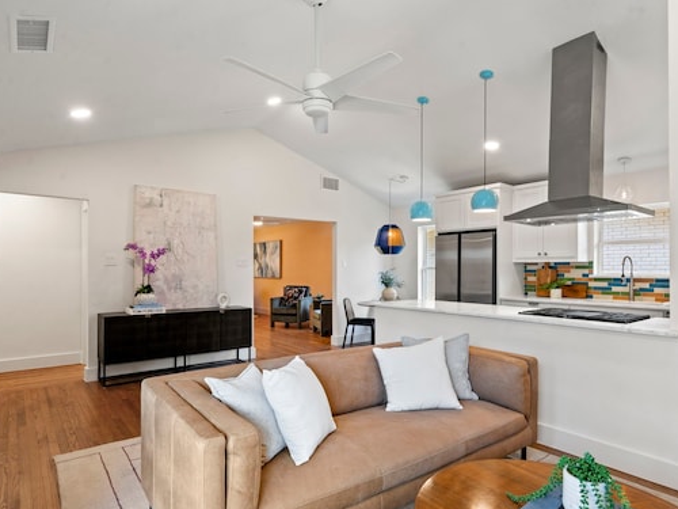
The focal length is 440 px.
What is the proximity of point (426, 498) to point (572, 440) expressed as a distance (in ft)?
6.57

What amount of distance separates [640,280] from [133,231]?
19.9ft

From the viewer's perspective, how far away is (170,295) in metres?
5.47

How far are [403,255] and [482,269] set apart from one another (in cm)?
222

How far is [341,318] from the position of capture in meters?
7.46

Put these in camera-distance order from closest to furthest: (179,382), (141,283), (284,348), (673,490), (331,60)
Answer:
(179,382) → (673,490) → (331,60) → (141,283) → (284,348)

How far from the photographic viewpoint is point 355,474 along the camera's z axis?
1.92 m

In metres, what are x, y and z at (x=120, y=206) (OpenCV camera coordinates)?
(-2.62, -0.56, 5.22)

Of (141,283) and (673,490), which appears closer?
(673,490)

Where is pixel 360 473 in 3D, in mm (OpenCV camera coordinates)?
(92, 973, 1937)

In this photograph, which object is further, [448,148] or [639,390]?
[448,148]

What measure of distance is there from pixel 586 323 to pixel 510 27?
2.27 metres

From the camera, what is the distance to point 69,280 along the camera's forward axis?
5.76 metres

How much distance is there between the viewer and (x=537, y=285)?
6038mm

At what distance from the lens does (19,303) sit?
539 cm

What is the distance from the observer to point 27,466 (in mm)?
2829

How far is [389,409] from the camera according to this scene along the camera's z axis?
267 centimetres

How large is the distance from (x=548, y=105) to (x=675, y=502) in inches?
136

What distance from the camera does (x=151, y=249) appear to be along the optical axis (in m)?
5.36

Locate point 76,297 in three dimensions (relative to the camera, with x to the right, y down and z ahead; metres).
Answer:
(-3.52, 0.58, 5.80)

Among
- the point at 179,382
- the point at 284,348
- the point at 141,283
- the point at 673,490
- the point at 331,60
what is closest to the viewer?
the point at 179,382

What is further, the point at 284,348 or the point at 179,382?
the point at 284,348

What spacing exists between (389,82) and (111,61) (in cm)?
252
